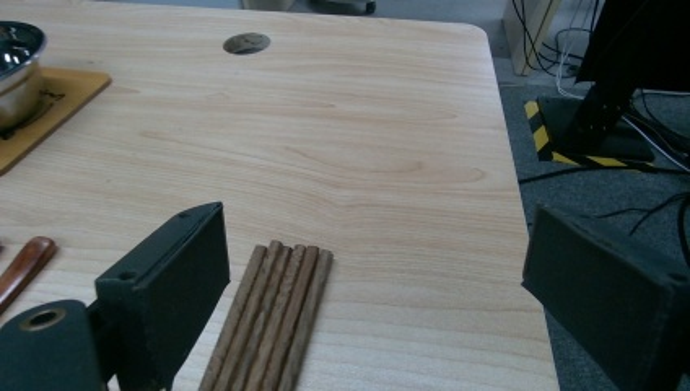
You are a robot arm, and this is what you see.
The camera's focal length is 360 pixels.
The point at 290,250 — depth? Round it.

0.19 meters.

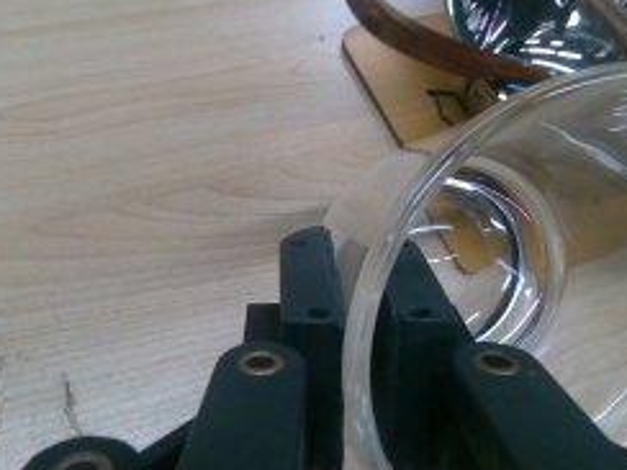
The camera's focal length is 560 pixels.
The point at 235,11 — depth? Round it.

0.26 meters.

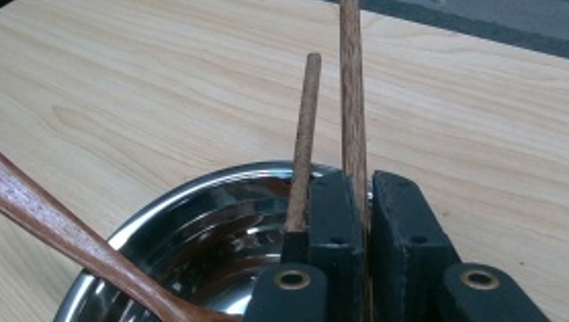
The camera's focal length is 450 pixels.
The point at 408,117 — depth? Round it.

0.25 meters.

